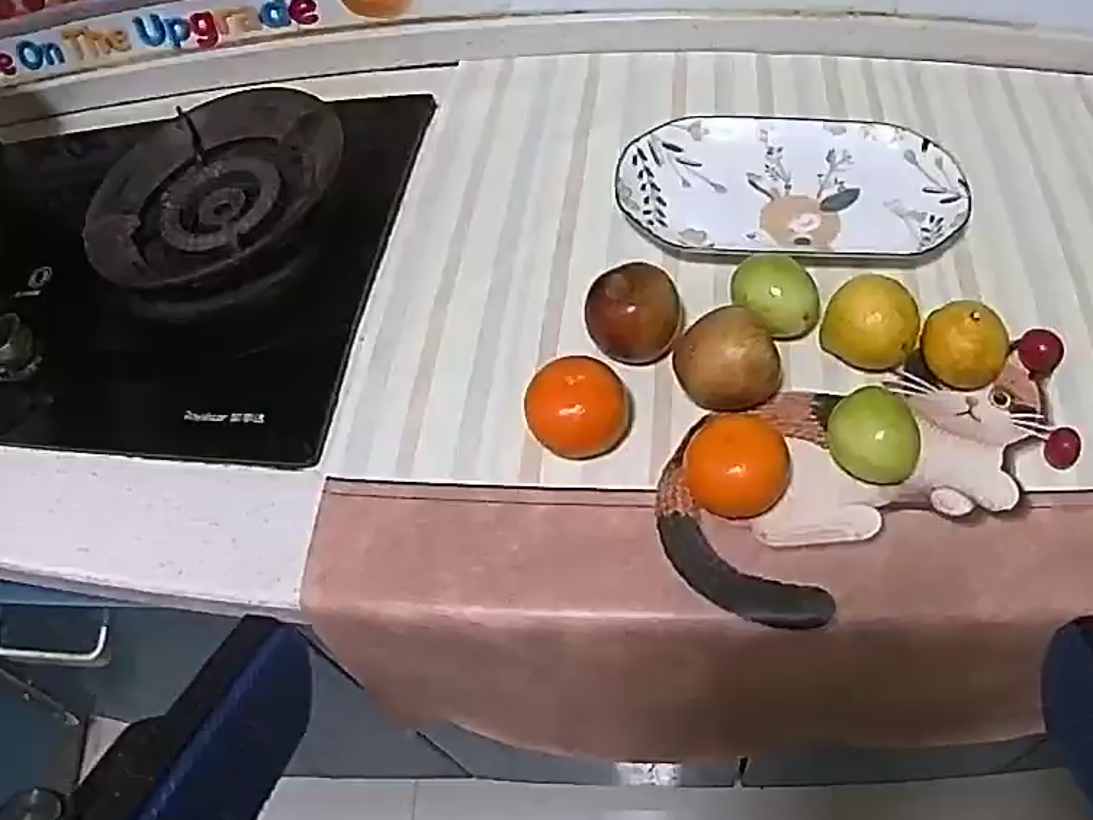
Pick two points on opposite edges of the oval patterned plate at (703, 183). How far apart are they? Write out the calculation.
True size ≈ 28.5 cm
Edges: (615, 181), (969, 194)
Size in pixels = sqrt((969 - 615)^2 + (194 - 181)^2) = 354 px
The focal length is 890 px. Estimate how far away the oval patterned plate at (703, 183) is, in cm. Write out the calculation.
Distance = focal length * true size / size in pixels = 890 * 28.5 / 354 = 71.7 cm
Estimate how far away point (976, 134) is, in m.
0.763
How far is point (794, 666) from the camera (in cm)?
52.9
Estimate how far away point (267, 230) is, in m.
0.675
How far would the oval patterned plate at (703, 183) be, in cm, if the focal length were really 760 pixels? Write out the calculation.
Distance = focal length * true size / size in pixels = 760 * 28.5 / 354 = 61.2 cm
